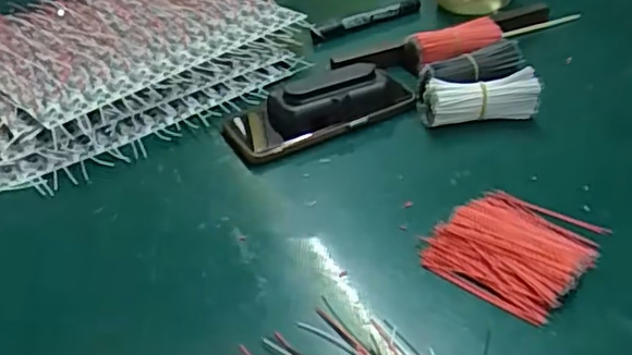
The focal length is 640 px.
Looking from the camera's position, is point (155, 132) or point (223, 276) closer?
point (223, 276)

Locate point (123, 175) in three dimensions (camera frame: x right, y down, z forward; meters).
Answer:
(-0.160, -0.001, 0.531)

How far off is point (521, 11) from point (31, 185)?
1.598ft

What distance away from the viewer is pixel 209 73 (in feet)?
2.008

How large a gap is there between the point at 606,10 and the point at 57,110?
0.547 metres

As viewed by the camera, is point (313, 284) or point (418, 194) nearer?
point (313, 284)

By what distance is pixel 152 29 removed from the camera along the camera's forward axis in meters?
0.659

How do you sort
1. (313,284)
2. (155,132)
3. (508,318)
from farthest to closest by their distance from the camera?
(155,132), (313,284), (508,318)

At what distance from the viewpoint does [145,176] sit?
53.0 cm

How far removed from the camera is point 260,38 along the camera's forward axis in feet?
2.109

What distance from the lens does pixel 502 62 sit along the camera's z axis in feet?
1.852

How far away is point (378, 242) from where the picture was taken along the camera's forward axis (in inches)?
17.07

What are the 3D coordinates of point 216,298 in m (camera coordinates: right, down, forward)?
(-0.064, 0.078, 0.411)

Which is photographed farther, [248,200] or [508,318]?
[248,200]

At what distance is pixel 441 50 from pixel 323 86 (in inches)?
5.45

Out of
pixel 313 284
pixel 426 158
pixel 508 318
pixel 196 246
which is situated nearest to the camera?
pixel 508 318

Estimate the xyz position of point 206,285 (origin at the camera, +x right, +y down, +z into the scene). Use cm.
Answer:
(-7.2, 7.2, 42.2)

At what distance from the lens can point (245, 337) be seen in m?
0.377

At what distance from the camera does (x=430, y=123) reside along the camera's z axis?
533 millimetres

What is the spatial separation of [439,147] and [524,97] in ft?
0.255

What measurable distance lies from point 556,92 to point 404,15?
8.91 inches

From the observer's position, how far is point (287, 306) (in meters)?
0.396

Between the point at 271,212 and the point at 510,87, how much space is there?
215mm
